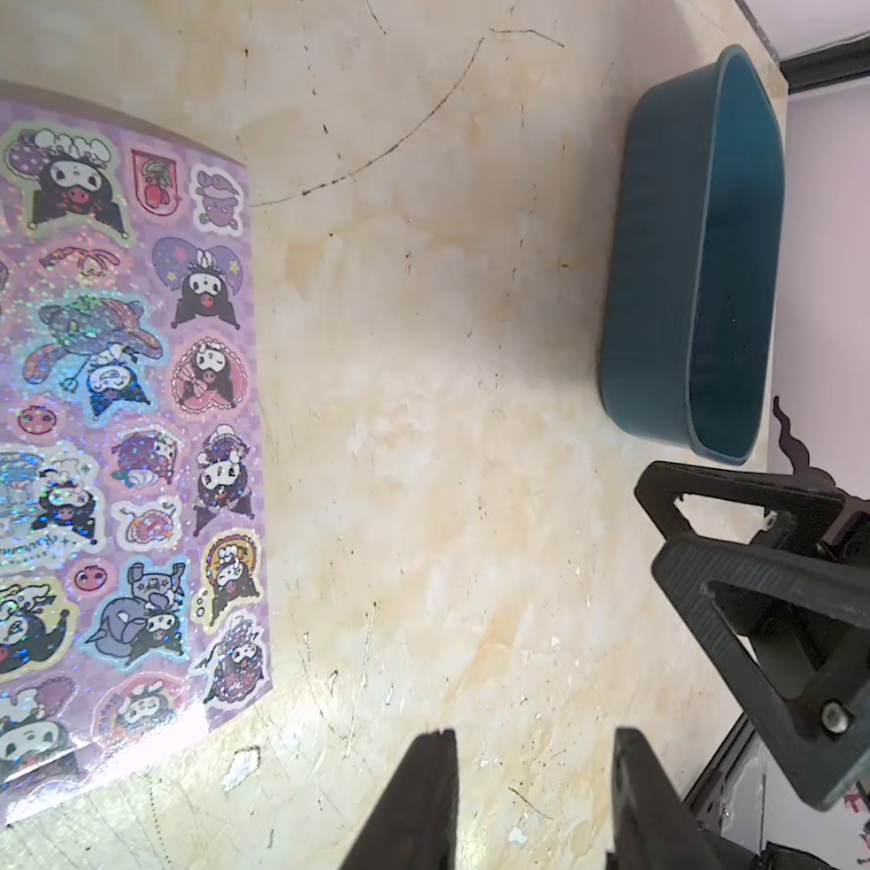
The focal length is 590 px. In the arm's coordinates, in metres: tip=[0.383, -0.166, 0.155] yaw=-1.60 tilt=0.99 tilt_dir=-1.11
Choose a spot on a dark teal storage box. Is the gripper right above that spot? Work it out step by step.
Dark teal storage box: at (684, 355)
Spot straight below the gripper: (156, 595)
Offset right in the picture: about 0.249 m
Offset up in the picture: about 0.075 m
Picture right, in the arm's axes = (cos(yaw), sin(yaw)) = (cos(-1.60), sin(-1.60)) = (-0.029, -1.000)
Picture up, in the arm's axes = (-sin(yaw), cos(yaw)) = (1.000, -0.029)
Move = offset right * picture right + offset up * picture up = 0.249 * (-0.029, -1.000) + 0.075 * (1.000, -0.029) = (0.068, -0.251) m
Goal = tip + move = (0.383, -0.166) + (0.068, -0.251) = (0.451, -0.417) m
Distance to move = sqrt(0.068^2 + (-0.251)^2) = 0.260 m
Lined up (within 0.02 m)? 0.260 >= 0.02, so no
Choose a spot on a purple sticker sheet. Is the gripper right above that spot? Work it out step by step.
Purple sticker sheet: at (58, 237)
Spot straight below the gripper: (156, 595)
Offset right in the picture: about -0.022 m
Offset up in the picture: about 0.094 m
Picture right, in the arm's axes = (cos(yaw), sin(yaw)) = (cos(-1.60), sin(-1.60)) = (-0.029, -1.000)
Picture up, in the arm's axes = (-sin(yaw), cos(yaw)) = (1.000, -0.029)
Move = offset right * picture right + offset up * picture up = -0.022 * (-0.029, -1.000) + 0.094 * (1.000, -0.029) = (0.095, 0.019) m
Goal = tip + move = (0.383, -0.166) + (0.095, 0.019) = (0.478, -0.147) m
Distance to move = sqrt(0.095^2 + 0.019^2) = 0.097 m
Lined up (within 0.02 m)? 0.097 >= 0.02, so no
